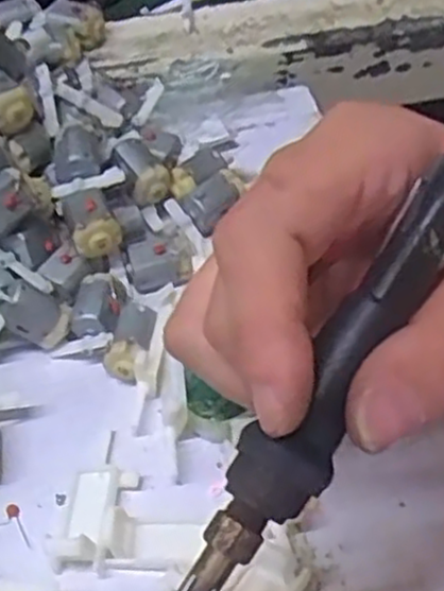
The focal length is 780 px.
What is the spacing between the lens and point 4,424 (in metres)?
0.296

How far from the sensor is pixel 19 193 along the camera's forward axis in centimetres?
31.6

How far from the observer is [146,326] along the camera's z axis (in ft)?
1.008

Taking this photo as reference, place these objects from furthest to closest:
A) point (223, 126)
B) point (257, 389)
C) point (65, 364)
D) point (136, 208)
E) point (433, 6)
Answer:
point (433, 6), point (223, 126), point (136, 208), point (65, 364), point (257, 389)

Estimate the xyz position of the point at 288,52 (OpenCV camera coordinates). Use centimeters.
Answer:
(3.1, -11.8, 43.3)

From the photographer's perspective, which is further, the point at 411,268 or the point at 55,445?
the point at 55,445

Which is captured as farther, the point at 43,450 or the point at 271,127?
the point at 271,127

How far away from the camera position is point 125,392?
0.306 m

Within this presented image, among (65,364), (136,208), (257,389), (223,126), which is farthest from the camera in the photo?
(223,126)

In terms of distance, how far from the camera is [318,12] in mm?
447

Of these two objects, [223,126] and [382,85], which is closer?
[223,126]

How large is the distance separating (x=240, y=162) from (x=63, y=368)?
0.443ft

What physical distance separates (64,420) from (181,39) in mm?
218

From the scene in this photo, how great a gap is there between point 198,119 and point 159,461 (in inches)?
7.37

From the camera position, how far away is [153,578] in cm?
25.7

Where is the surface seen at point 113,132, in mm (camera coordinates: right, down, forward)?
(-50, -72, 374)

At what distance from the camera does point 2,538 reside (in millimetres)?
265

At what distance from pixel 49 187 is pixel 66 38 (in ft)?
0.303

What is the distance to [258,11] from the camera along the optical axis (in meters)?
0.446

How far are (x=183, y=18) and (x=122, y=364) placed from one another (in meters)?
0.212

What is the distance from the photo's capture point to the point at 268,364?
16.8 cm

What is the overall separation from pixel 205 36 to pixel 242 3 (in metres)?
0.035

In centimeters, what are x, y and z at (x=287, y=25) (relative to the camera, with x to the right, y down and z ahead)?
(3.1, -13.2, 44.0)
